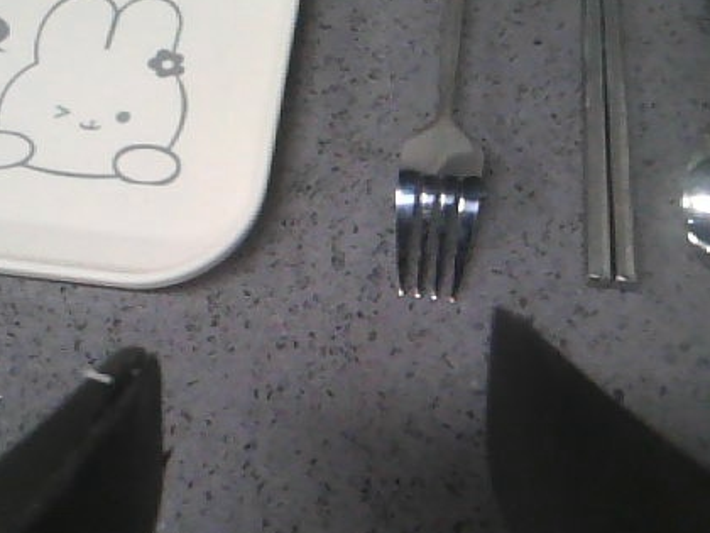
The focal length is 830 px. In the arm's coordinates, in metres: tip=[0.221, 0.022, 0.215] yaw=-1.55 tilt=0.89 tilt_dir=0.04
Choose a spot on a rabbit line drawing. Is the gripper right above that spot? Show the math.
Rabbit line drawing: at (93, 109)
Going straight down, the gripper lands at: (348, 518)
Offset right in the picture ≈ -0.076 m
Offset up in the picture ≈ 0.123 m
Picture right, in the arm's axes = (cos(yaw), sin(yaw)) = (cos(-1.55), sin(-1.55)) = (0.021, -1.000)
Picture up, in the arm's axes = (-sin(yaw), cos(yaw)) = (1.000, 0.021)
Move = offset right · picture right + offset up · picture up = -0.076 · (0.021, -1.000) + 0.123 · (1.000, 0.021) = (0.121, 0.079) m
Target = tip + move = (0.221, 0.022) + (0.121, 0.079) = (0.342, 0.101) m
Length of the move = √(0.121² + 0.079²) = 0.145 m
Lined up (within 0.02 m)? 0.145 ≥ 0.02, so no
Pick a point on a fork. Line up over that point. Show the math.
Fork: at (440, 180)
Going straight down, the gripper lands at: (348, 518)
Offset right in the picture ≈ 0.031 m
Offset up in the picture ≈ 0.089 m
Picture right, in the arm's axes = (cos(yaw), sin(yaw)) = (cos(-1.55), sin(-1.55)) = (0.021, -1.000)
Picture up, in the arm's axes = (-sin(yaw), cos(yaw)) = (1.000, 0.021)
Move = offset right · picture right + offset up · picture up = 0.031 · (0.021, -1.000) + 0.089 · (1.000, 0.021) = (0.090, -0.029) m
Target = tip + move = (0.221, 0.022) + (0.090, -0.029) = (0.311, -0.007) m
Length of the move = √(0.090² + (-0.029)²) = 0.095 m
Lined up already (within 0.02 m)? 0.095 ≥ 0.02, so no
